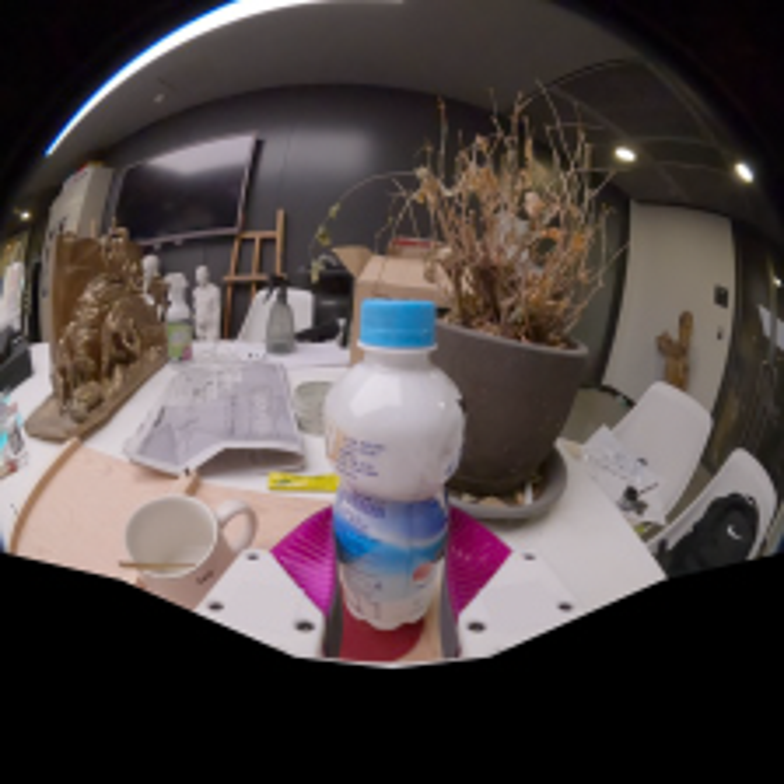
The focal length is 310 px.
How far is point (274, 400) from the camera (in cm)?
49.3
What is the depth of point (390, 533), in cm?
11.2
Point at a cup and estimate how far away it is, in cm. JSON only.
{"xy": [169, 530], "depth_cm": 18.3}
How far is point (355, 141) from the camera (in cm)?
176.2
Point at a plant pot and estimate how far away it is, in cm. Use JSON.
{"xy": [519, 397], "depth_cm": 27.1}
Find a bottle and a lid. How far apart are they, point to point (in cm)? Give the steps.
Bottle: pixel (393, 425), depth: about 9.9 cm
Lid: pixel (386, 323), depth: about 10.3 cm
Difference across the image: about 3.4 cm
Depth difference = 10.3 - 9.9 = 0.4 cm
Total distance = sqrt(difference across the image^2 + depth difference^2) = sqrt(3.4^2 + 0.4^2) = 3.4 cm
